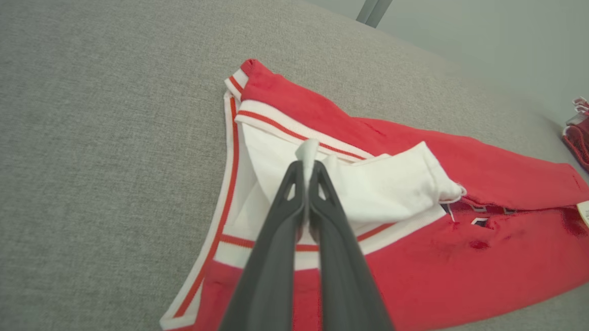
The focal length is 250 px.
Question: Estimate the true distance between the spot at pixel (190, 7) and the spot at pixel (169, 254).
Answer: 22.7cm

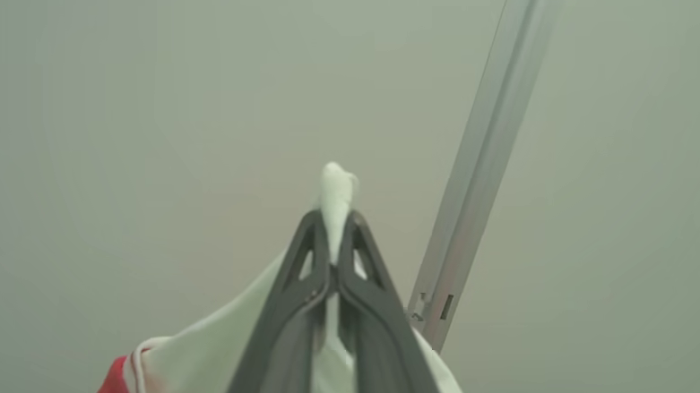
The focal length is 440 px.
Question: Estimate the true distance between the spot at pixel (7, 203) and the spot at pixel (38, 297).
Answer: 9.3cm

